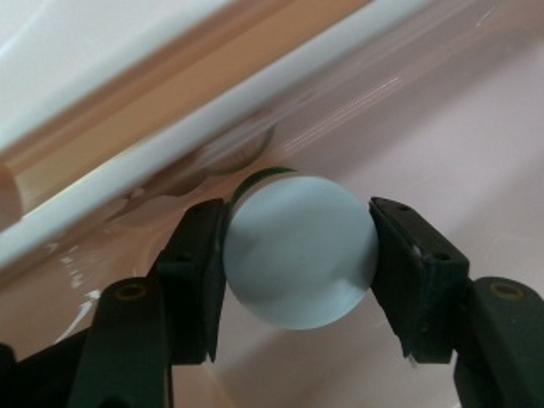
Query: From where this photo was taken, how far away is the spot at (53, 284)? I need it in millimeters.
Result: About 163 millimeters.
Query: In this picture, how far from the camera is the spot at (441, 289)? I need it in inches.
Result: The camera is 2.9 inches from the spot at (441, 289).
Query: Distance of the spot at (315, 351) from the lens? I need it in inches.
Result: About 6.8 inches.
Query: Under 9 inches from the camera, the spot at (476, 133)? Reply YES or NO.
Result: YES
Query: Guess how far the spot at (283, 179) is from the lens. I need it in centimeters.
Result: I'd say 9.0 centimeters.
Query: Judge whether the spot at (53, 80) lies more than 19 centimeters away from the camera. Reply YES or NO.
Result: NO
